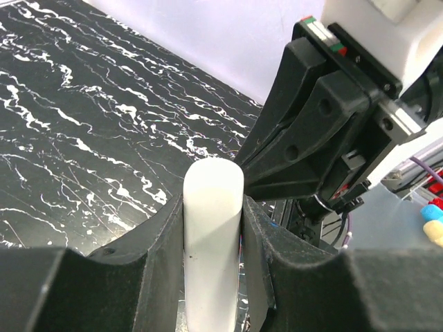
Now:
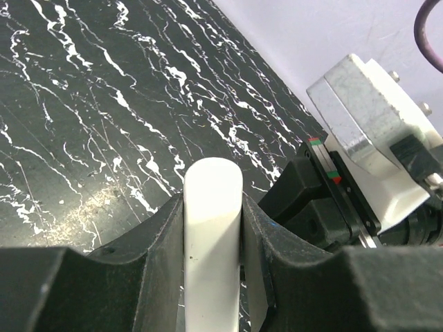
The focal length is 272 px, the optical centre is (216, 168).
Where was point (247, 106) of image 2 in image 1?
[199, 117]
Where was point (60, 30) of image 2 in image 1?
[16, 105]
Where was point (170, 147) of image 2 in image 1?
[135, 172]
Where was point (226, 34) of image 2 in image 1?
[165, 62]
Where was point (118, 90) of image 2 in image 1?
[77, 139]
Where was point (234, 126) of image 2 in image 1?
[190, 138]
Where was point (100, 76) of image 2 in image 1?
[59, 131]
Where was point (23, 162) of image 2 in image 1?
[9, 219]
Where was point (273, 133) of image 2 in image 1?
[229, 132]
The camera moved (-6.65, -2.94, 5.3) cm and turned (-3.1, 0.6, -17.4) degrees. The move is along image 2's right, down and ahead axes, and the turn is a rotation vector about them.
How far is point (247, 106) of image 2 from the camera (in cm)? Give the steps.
Match in image 1: (199, 117)
Lens distortion: small
Corrected for the turn = (199, 117) rotated by (3.1, -0.6, 17.4) degrees = (214, 99)
Disparity in x = 214 - 247 = -33 px
Pixels from centre = 214 - 216 = -2 px
Depth = (focal length · move right - pixels from centre · move ahead) / disparity = (272 · (-6.65) - (-2) · 5.3) / (-33) = (-1808.8 - (-10.6)) / (-33) = -1798.2 / (-33) = 54.5 cm
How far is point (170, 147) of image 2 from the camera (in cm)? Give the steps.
Match in image 1: (135, 172)
Lens distortion: small
Corrected for the turn = (135, 172) rotated by (3.1, -0.6, 17.4) degrees = (136, 132)
Disparity in x = 136 - 170 = -34 px
Pixels from centre = 136 - 216 = -80 px
Depth = (focal length · move right - pixels from centre · move ahead) / disparity = (272 · (-6.65) - (-80) · 5.3) / (-34) = (-1808.8 - (-424)) / (-34) = -1384.8 / (-34) = 40.7 cm
